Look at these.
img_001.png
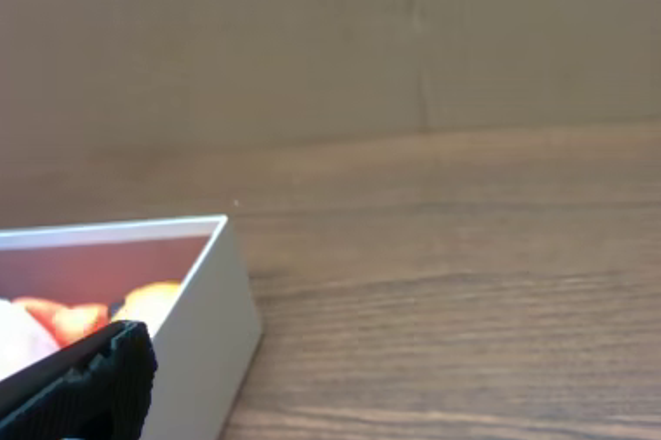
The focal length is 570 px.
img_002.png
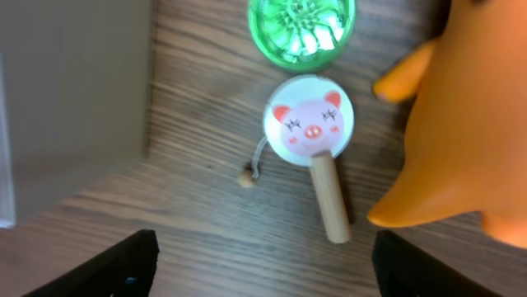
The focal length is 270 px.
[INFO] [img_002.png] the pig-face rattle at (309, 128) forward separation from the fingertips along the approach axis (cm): 6
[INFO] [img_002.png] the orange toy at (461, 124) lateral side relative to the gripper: right
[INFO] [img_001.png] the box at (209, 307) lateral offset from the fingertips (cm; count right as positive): -11
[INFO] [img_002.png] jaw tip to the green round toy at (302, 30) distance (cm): 10
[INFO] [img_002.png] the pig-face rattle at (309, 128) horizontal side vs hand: right
